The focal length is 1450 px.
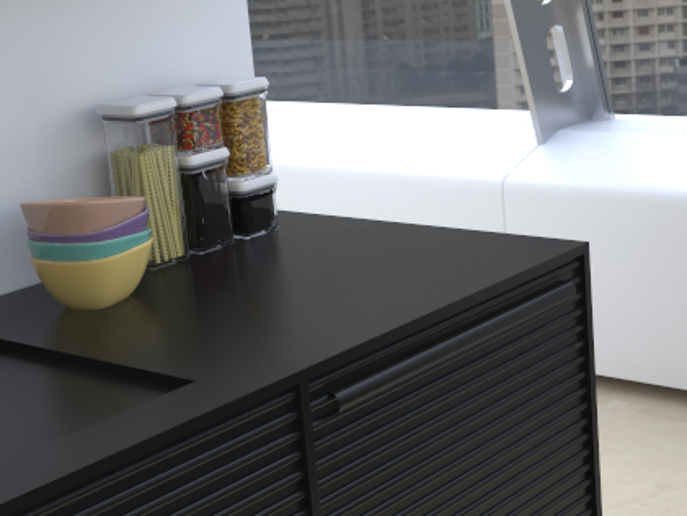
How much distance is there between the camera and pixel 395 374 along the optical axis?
88.2 inches

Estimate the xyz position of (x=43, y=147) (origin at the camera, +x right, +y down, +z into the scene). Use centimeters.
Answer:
(-56, -21, 271)

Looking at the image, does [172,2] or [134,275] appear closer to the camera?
[134,275]

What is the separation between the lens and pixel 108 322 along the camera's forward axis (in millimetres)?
2419

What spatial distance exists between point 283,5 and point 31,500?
381 centimetres

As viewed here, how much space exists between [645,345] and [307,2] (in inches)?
74.4

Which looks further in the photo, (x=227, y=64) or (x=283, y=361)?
(x=227, y=64)

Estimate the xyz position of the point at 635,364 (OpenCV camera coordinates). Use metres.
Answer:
(0.86, 0.31, 4.23)

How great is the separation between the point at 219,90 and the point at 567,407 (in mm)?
899

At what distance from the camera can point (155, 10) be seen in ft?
9.48

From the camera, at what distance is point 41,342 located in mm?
2342

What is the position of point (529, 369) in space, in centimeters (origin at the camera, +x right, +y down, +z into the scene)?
(33, 20, 257)

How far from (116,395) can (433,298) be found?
1.87 ft

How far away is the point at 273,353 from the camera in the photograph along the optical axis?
2.18 m

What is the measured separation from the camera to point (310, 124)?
520cm

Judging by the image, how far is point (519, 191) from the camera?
4350mm

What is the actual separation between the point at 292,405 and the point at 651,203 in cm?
220

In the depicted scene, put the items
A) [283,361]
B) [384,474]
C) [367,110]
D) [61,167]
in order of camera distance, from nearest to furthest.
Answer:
[283,361] → [384,474] → [61,167] → [367,110]

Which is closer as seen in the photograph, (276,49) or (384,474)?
(384,474)

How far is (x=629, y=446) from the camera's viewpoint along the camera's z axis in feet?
12.8

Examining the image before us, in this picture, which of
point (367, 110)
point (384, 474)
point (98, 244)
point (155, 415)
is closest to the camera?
point (155, 415)

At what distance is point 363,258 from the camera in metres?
2.69

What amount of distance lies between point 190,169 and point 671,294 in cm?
181
